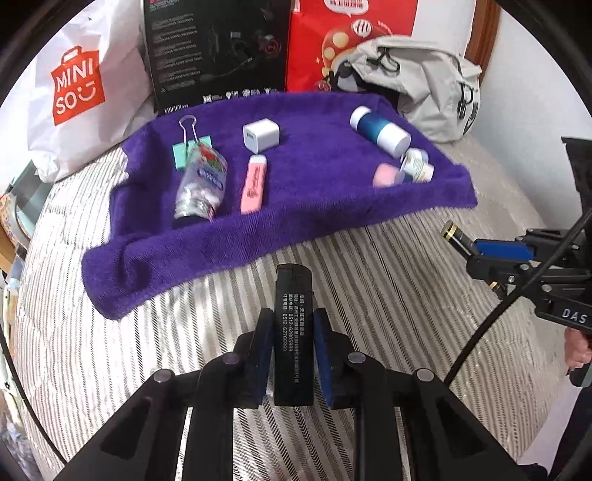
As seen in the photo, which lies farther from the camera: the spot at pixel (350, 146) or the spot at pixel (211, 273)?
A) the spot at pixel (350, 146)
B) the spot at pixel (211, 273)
A
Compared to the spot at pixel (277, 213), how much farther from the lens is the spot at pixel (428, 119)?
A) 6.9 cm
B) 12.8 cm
B
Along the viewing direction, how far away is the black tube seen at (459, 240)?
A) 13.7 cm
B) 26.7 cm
A
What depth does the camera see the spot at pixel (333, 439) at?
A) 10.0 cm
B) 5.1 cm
A
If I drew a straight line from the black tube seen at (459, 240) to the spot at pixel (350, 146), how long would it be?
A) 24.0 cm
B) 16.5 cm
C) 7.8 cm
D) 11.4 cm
B
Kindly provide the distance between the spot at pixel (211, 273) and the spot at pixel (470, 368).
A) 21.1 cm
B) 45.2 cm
A
